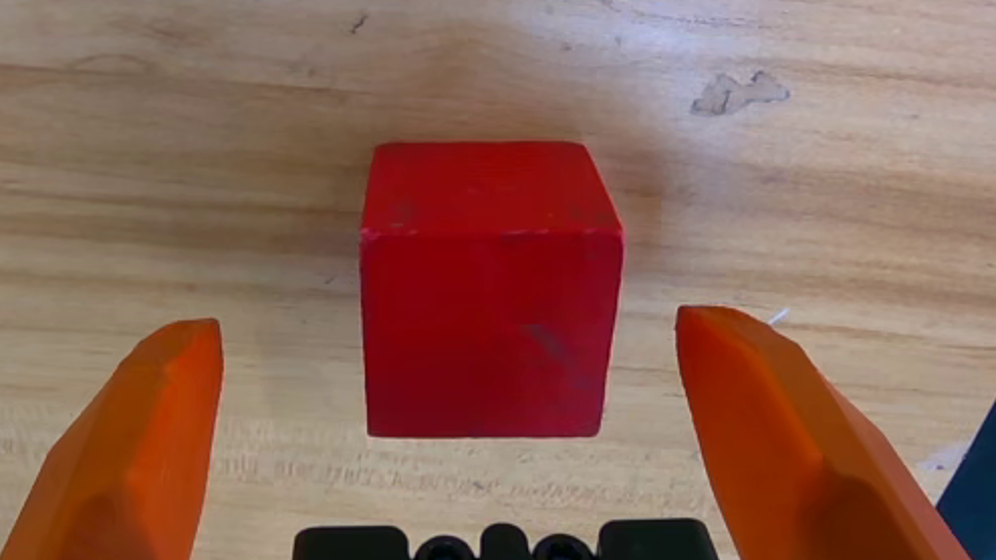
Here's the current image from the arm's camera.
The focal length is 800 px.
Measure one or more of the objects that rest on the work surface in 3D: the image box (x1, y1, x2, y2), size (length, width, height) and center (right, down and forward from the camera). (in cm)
red cube: [361, 141, 623, 437], [3.9, 3.9, 4.2], [-0.3, -0.1, 14.4] cm

